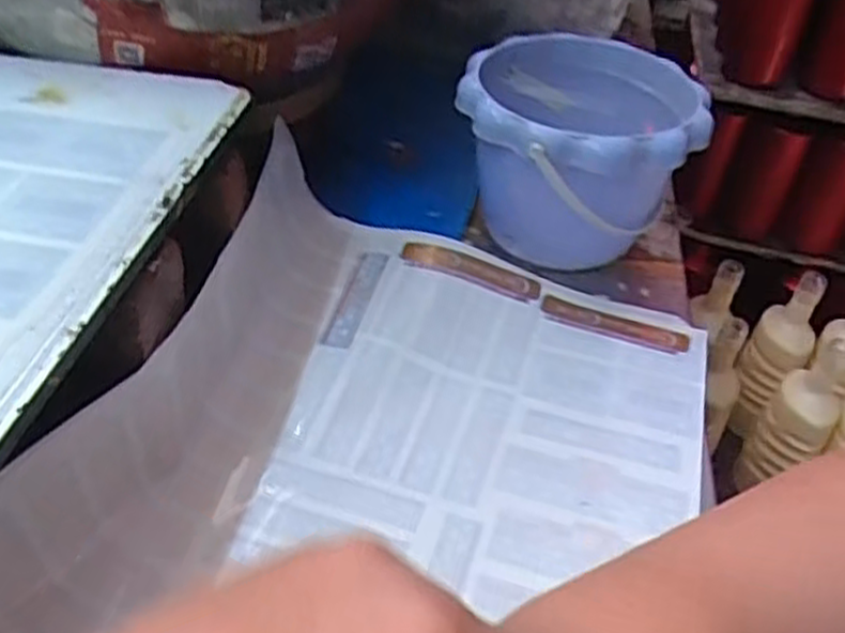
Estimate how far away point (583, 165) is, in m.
0.520
